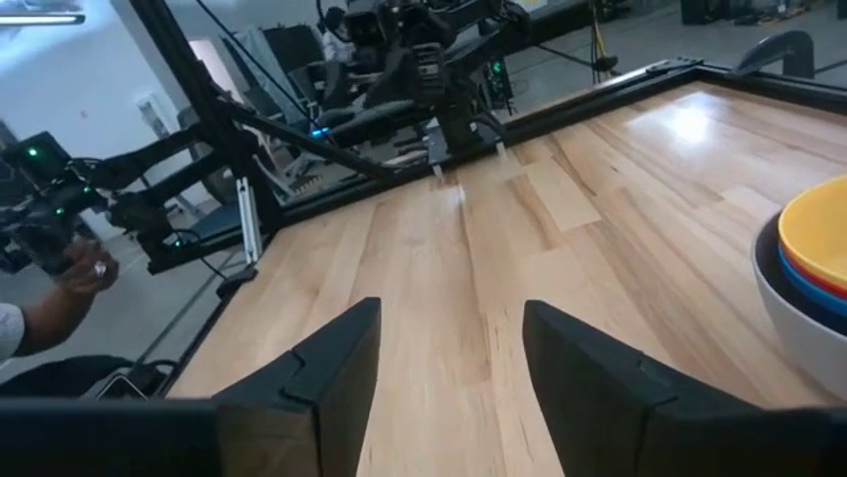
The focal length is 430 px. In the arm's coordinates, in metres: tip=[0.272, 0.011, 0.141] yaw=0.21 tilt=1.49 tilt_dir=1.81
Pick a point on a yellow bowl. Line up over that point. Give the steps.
Yellow bowl: pixel (819, 231)
Going straight down, the gripper lands: below the picture
Offset right in the picture ~ 0.179 m
Offset up in the picture ~ 0.116 m
Picture right, in the arm's axes = (cos(yaw), sin(yaw)) = (cos(0.21), sin(0.21)) = (0.978, 0.208)
Picture up, in the arm's axes = (-sin(yaw), cos(yaw)) = (-0.208, 0.978)
Move = offset right * picture right + offset up * picture up = 0.179 * (0.978, 0.208) + 0.116 * (-0.208, 0.978) = (0.151, 0.151) m
New position = tip + move = (0.272, 0.011) + (0.151, 0.151) = (0.423, 0.162) m
Distance to move = sqrt(0.151**2 + 0.151**2) = 0.214 m
Lined up before moving (within 0.02 m)? 0.214 >= 0.02, so no
